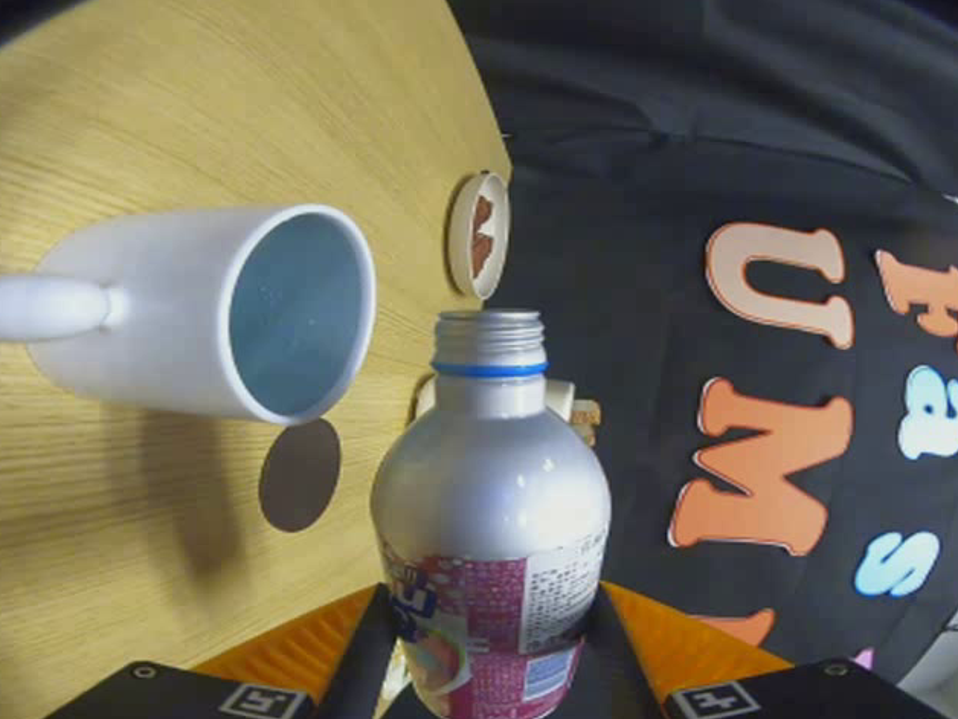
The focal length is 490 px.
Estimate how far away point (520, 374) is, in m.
0.112
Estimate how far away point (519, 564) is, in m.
0.107
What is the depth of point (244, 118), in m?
0.172
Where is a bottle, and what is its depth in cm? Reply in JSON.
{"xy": [488, 506], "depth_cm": 10.5}
